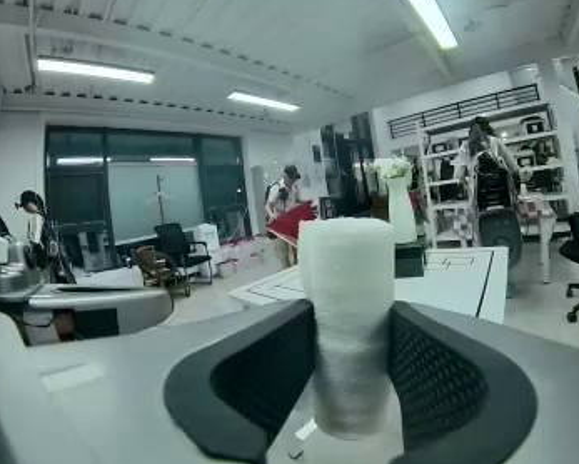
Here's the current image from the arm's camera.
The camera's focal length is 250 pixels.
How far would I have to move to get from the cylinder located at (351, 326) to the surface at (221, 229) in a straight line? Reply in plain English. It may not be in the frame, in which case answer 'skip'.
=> roughly 5.13 m
